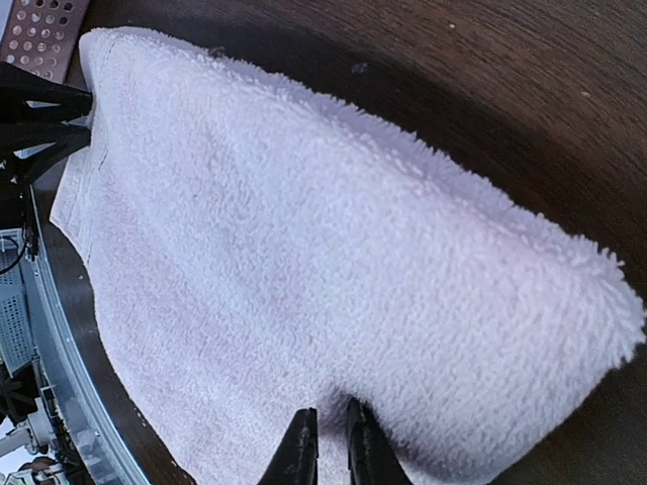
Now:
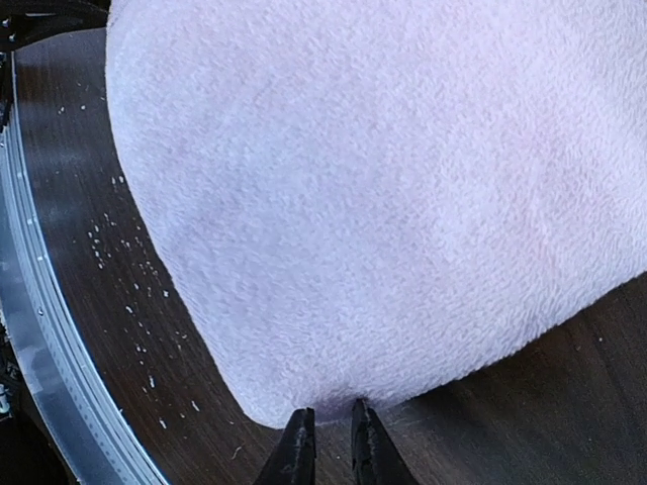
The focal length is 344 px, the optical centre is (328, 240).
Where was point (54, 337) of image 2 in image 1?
[112, 454]
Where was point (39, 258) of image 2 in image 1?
[88, 389]
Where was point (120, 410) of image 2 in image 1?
out of view
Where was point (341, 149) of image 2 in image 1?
hidden
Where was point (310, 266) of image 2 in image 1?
out of view
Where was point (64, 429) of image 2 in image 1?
out of view
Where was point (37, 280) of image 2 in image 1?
[89, 405]
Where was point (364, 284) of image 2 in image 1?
out of view
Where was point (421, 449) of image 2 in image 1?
out of view
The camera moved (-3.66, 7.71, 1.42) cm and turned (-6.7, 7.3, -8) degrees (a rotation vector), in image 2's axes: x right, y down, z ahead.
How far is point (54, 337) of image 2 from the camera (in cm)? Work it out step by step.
In image 1: (112, 454)
Lens distortion: too large to triangulate
Estimated depth ≈ 27.2 cm
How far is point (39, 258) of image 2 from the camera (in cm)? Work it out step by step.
In image 1: (88, 389)
Lens distortion: too large to triangulate
Estimated depth ≈ 26.5 cm
